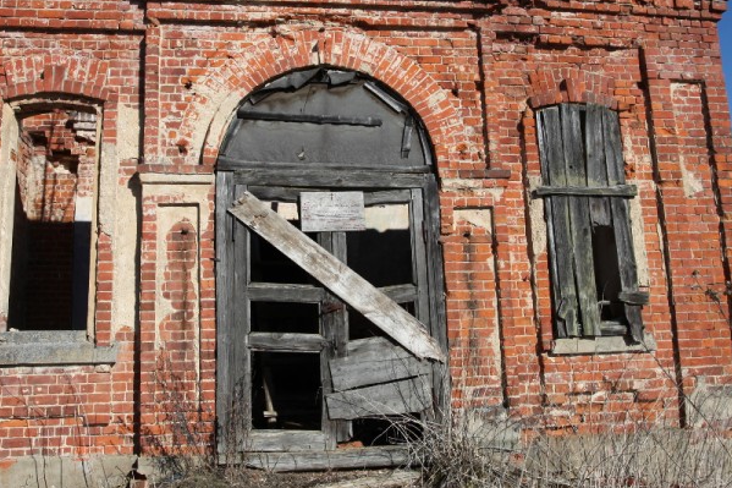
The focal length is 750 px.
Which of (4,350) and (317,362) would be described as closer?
(4,350)

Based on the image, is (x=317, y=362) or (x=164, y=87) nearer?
(x=164, y=87)

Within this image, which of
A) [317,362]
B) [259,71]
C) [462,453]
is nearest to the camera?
[462,453]

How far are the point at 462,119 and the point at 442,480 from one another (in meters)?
3.17

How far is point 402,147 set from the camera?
690 centimetres

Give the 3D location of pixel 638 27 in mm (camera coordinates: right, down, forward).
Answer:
(2784, -2228, 7780)

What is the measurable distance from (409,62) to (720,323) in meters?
3.87

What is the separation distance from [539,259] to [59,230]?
6307 millimetres

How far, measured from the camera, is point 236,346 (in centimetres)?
632

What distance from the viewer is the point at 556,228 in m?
7.28

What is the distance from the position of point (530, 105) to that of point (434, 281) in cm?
205

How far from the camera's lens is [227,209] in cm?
643

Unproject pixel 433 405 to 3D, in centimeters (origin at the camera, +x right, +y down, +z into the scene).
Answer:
(56, 136, 661)

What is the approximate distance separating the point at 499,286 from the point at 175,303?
9.34 feet

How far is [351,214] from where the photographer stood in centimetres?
666

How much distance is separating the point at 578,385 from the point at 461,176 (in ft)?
7.08

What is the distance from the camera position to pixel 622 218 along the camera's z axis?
7.49 m

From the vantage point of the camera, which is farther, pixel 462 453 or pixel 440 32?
pixel 440 32

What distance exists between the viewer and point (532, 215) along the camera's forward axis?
23.7ft

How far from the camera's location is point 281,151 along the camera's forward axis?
262 inches

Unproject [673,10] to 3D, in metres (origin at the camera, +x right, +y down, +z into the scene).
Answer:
(3.18, -2.43, 7.87)

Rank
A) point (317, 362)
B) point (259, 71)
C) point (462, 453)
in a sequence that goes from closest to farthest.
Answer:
point (462, 453)
point (259, 71)
point (317, 362)

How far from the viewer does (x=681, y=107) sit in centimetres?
783
